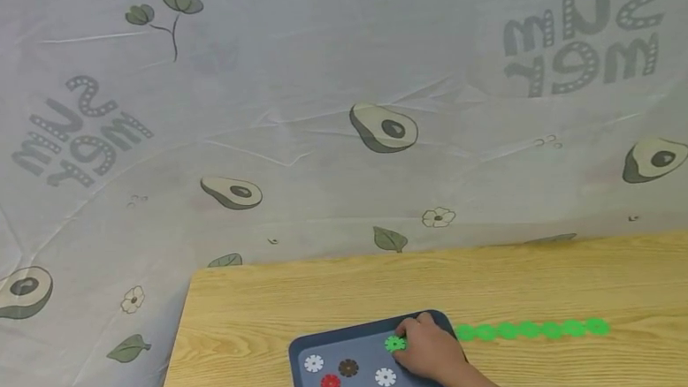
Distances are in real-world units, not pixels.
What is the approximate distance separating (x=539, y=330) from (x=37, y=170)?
762mm

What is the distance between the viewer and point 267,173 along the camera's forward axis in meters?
0.680

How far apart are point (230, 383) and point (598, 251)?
2.215 ft

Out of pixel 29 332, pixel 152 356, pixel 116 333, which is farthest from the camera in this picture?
pixel 152 356

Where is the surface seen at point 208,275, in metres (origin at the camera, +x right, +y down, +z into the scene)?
(-0.282, 0.190, 0.837)

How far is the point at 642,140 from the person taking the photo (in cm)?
61.3

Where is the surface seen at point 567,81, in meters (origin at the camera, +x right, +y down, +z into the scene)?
(0.259, -0.143, 0.551)

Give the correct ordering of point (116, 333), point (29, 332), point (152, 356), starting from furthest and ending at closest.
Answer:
point (152, 356) > point (116, 333) > point (29, 332)

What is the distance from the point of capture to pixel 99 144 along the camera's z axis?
554 millimetres

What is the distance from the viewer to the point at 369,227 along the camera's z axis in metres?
0.776

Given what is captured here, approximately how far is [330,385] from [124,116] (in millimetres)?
538

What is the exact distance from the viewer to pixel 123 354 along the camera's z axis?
683 mm

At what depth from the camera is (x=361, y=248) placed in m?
0.811

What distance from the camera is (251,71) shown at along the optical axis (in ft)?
1.799

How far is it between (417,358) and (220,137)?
45.4 cm

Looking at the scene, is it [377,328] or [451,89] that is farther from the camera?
[377,328]

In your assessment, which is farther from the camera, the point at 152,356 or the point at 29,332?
the point at 152,356

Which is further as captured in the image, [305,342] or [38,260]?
[305,342]

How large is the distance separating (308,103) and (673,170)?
0.531 metres

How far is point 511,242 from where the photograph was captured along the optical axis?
2.601 feet

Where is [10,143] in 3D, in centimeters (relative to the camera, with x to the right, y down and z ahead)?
(-38.6, -6.6, 45.8)

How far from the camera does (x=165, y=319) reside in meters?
0.780

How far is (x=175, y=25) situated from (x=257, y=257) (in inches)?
19.66
